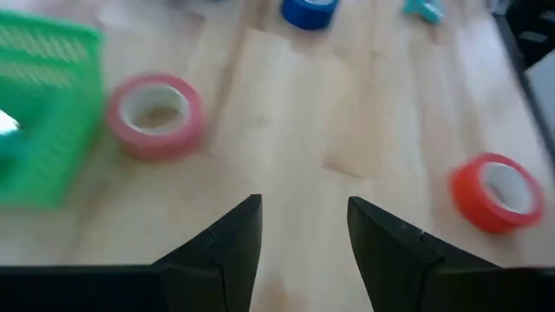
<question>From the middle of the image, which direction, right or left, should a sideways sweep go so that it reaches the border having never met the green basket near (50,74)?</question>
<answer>right</answer>
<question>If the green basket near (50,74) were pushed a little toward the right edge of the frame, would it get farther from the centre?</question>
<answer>no</answer>
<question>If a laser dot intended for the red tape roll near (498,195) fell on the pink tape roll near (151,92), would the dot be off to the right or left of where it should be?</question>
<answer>left</answer>
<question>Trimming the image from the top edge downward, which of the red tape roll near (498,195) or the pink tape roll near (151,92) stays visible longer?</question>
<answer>the red tape roll</answer>
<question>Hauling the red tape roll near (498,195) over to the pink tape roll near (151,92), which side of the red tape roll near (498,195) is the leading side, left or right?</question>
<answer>left</answer>
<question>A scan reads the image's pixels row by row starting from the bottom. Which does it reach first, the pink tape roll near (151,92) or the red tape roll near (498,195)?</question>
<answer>the red tape roll</answer>
